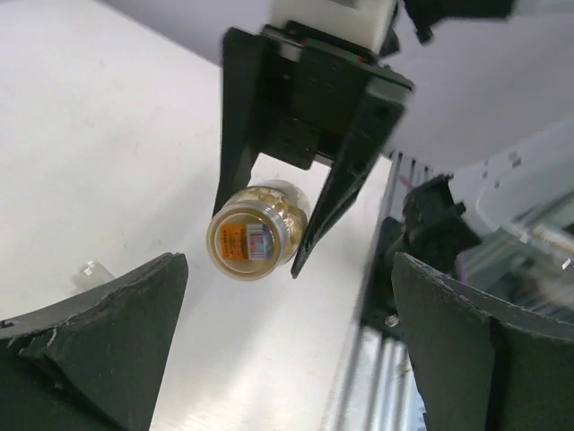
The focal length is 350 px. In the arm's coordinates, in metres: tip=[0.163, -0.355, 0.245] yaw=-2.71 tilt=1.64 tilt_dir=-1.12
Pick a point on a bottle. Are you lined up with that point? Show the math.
Bottle: pixel (256, 233)
Where the gripper would land if lowered vertically: (206, 410)
Offset right in the picture ≈ -0.011 m, ignoring height (the point only appears right of the landing spot because of the viewpoint)
Offset up in the picture ≈ 0.023 m
Picture right, in the arm's axes = (cos(yaw), sin(yaw)) = (cos(-2.71), sin(-2.71)) = (-0.908, -0.418)
Picture up, in the arm's axes = (-sin(yaw), cos(yaw)) = (0.418, -0.908)
Move = offset right * picture right + offset up * picture up = -0.011 * (-0.908, -0.418) + 0.023 * (0.418, -0.908) = (0.020, -0.016) m
Target = tip + move = (0.163, -0.355) + (0.020, -0.016) = (0.183, -0.371) m
Distance to move = sqrt(0.020^2 + (-0.016)^2) = 0.026 m
Lined up (within 0.02 m)? 0.026 >= 0.02, so no
